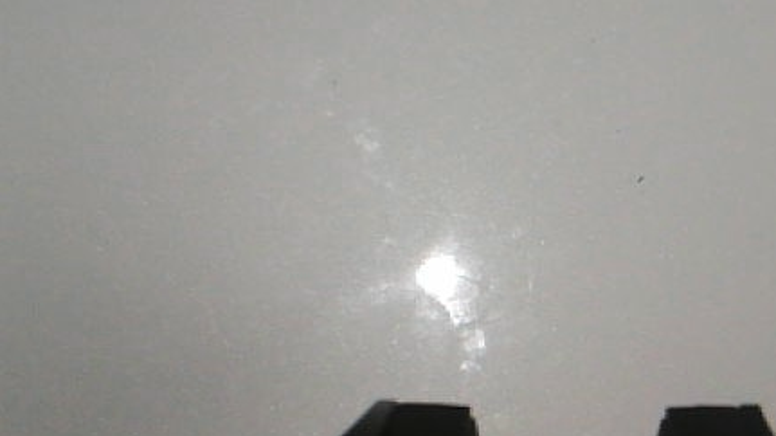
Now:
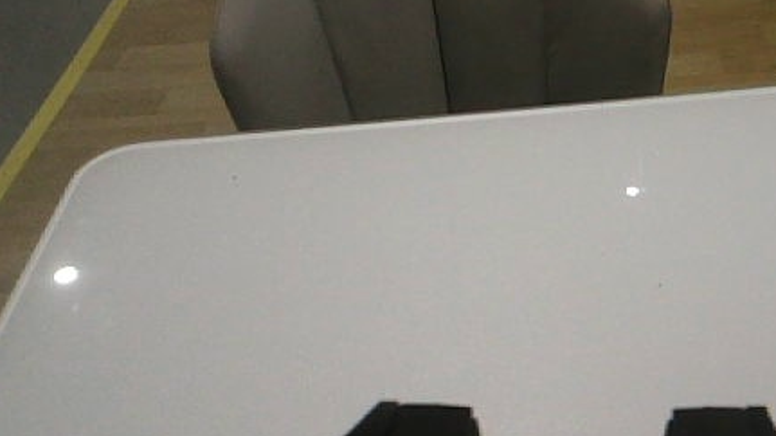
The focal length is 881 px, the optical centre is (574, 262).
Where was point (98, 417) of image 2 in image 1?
out of view
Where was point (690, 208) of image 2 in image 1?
[681, 32]
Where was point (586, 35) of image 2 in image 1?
out of view
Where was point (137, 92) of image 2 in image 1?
out of view
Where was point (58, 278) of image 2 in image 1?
out of view
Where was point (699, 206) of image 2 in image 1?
[693, 29]
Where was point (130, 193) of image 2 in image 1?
out of view
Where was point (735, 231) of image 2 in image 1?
[745, 75]
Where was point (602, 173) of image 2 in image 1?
out of view
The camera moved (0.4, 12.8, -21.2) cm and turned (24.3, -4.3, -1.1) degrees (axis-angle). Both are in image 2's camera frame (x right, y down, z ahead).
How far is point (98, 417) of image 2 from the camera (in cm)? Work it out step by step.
Match in image 1: out of view, so can't triangulate
Estimated depth ≈ 57.0 cm
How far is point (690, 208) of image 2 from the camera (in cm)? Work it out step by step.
Match in image 1: (681, 32)
Lens distortion: small
Corrected for the turn = (681, 32) rotated by (-24.3, 4.3, 1.1) degrees = (748, 415)
Shift in y = 415 - 208 = 207 px
Pixels from centre = 415 - 262 = 153 px
Depth = (focal length · move down - pixels from centre · move ahead) / shift = (881 · 12.8 - 153 · (-21.2)) / 207 = (11276.8 - (-3243.6)) / 207 = 14520.4 / 207 = 70.1 cm
